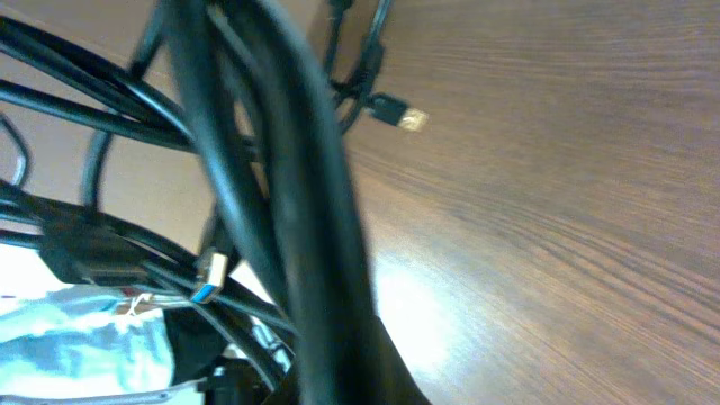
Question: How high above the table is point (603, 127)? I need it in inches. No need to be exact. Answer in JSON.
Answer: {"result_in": 0}

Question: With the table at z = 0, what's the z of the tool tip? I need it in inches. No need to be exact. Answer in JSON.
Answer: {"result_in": 11}

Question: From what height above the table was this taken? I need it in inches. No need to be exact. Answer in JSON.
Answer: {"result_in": 14}

